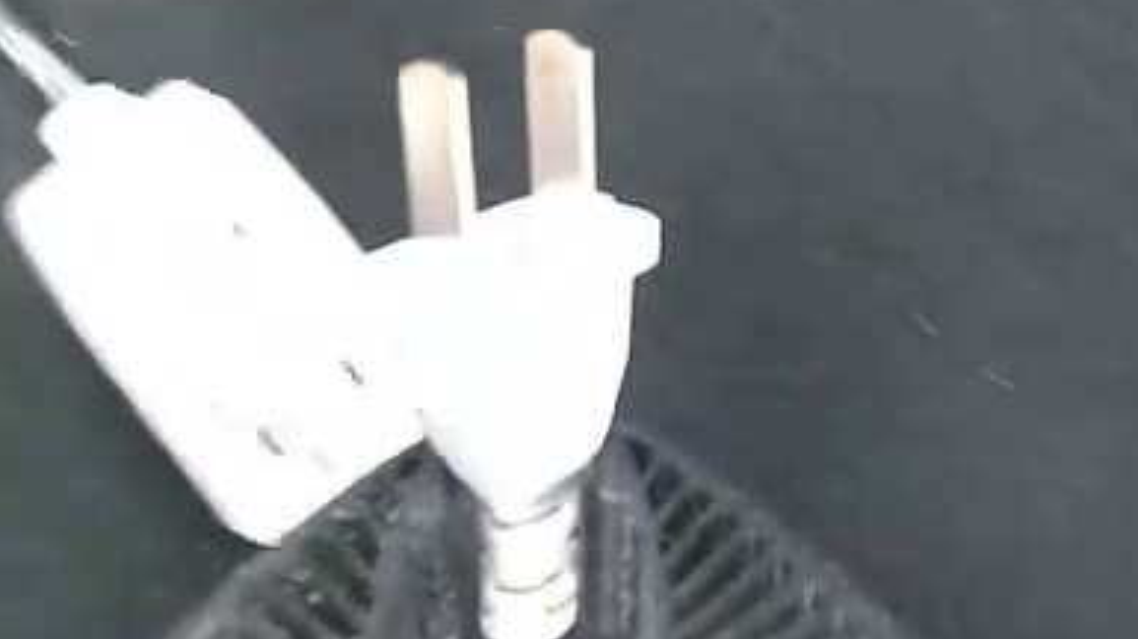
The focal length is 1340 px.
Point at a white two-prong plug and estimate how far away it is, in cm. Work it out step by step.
Location: (506, 297)
Edge pixels: (407, 376), (630, 317)
Size in pixels = sqrt((630 - 407)^2 + (376 - 317)^2) = 231 px
Actual size: about 2.0 cm
Depth = focal length * actual size / size in pixels = 1340 * 2.0 / 231 = 11.6 cm
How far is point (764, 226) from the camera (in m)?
0.179
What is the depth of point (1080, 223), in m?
0.183
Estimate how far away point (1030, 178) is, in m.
0.183
